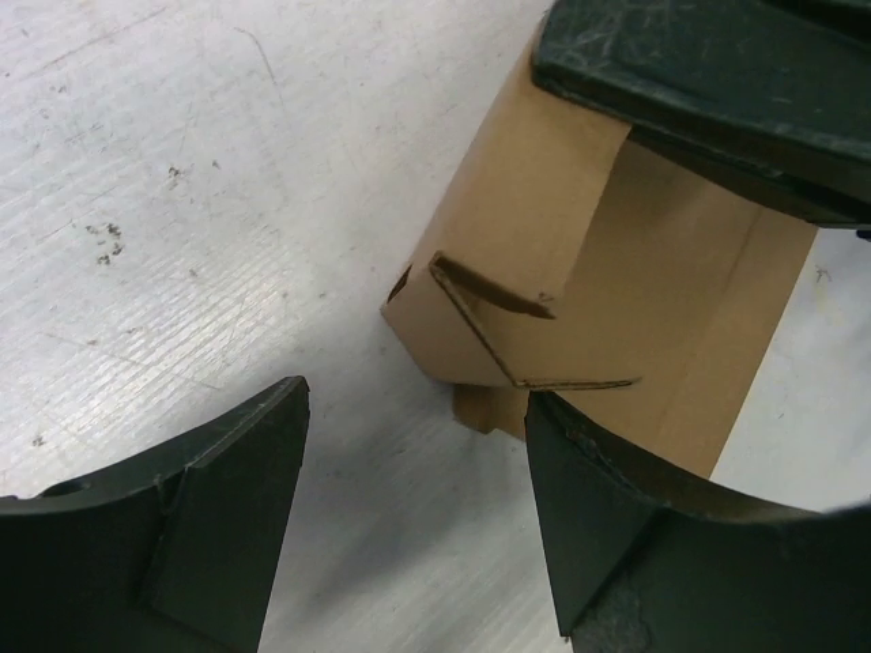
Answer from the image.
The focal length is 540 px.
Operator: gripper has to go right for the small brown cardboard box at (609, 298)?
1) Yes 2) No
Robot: 1
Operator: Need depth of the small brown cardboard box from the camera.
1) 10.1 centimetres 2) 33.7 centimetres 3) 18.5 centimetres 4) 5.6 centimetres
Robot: 3
